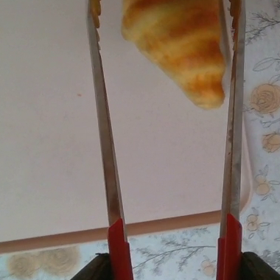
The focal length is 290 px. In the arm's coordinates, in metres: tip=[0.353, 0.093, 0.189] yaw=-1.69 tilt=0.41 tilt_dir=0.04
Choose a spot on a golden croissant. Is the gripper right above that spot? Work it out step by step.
Golden croissant: pixel (179, 44)
Where the gripper would land: (186, 193)
Offset right in the picture ≈ -0.003 m
Offset up in the picture ≈ 0.120 m
Picture right, in the arm's axes = (cos(yaw), sin(yaw)) = (cos(-1.69), sin(-1.69)) = (-0.119, -0.993)
Picture up, in the arm's axes = (-sin(yaw), cos(yaw)) = (0.993, -0.119)
Move = offset right * picture right + offset up * picture up = -0.003 * (-0.119, -0.993) + 0.120 * (0.993, -0.119) = (0.120, -0.011) m
New position = tip + move = (0.353, 0.093) + (0.120, -0.011) = (0.473, 0.082) m
Distance to move = sqrt(0.120^2 + (-0.011)^2) = 0.121 m
Lined up (within 0.02 m)? 0.121 >= 0.02, so no
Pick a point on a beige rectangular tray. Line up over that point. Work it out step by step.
Beige rectangular tray: pixel (15, 102)
Where the gripper would land: (186, 193)
Offset right in the picture ≈ -0.164 m
Offset up in the picture ≈ 0.088 m
Picture right, in the arm's axes = (cos(yaw), sin(yaw)) = (cos(-1.69), sin(-1.69)) = (-0.119, -0.993)
Picture up, in the arm's axes = (-sin(yaw), cos(yaw)) = (0.993, -0.119)
Move = offset right * picture right + offset up * picture up = -0.164 * (-0.119, -0.993) + 0.088 * (0.993, -0.119) = (0.107, 0.152) m
New position = tip + move = (0.353, 0.093) + (0.107, 0.152) = (0.460, 0.245) m
Distance to move = sqrt(0.107^2 + 0.152^2) = 0.186 m
Lined up to begin with (within 0.02 m)? 0.186 >= 0.02, so no
